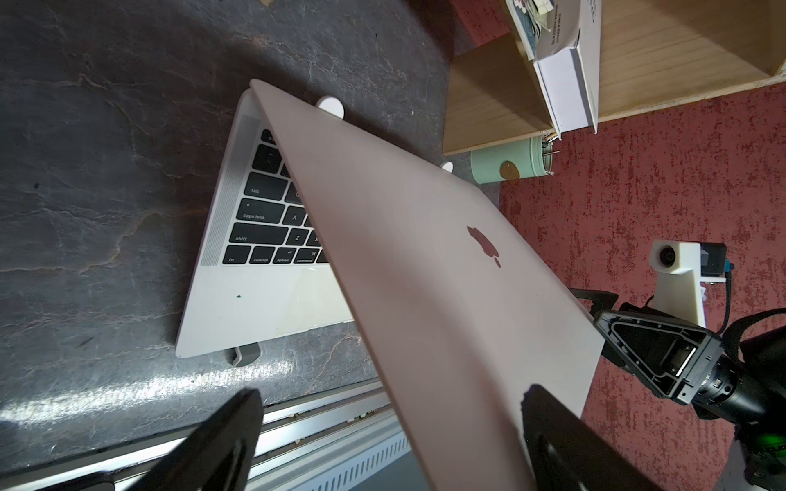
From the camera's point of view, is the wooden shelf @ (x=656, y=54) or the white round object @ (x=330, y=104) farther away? the wooden shelf
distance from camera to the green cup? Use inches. 23.5 inches
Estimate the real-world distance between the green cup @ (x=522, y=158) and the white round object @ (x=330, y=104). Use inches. 20.8 inches
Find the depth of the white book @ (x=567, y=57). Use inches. 11.2 inches
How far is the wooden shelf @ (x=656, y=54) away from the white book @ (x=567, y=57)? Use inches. 7.7 inches
